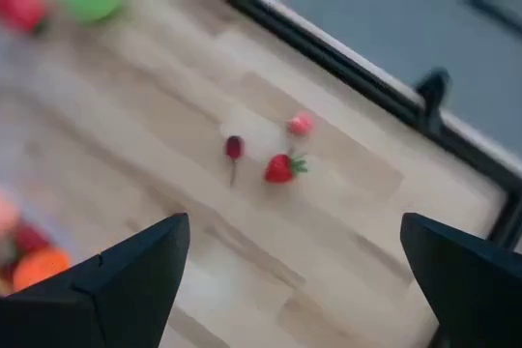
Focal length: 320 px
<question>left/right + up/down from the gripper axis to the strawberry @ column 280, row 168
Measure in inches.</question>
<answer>Left 0.2 inches, down 2.3 inches.</answer>
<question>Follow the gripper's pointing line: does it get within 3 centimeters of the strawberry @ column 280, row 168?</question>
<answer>No.</answer>
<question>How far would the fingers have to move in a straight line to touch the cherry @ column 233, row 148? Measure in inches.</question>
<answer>Approx. 9.8 inches.</answer>
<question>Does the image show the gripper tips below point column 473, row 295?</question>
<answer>No.</answer>
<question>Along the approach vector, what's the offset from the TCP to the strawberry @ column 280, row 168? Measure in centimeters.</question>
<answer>Approx. 22.0 centimeters.</answer>
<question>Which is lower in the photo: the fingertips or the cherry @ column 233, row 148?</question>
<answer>The fingertips.</answer>
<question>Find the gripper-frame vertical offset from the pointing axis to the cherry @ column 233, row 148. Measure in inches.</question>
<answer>Down 1.6 inches.</answer>
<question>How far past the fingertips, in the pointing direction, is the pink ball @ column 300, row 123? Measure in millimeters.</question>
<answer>Approx. 250 millimeters.</answer>
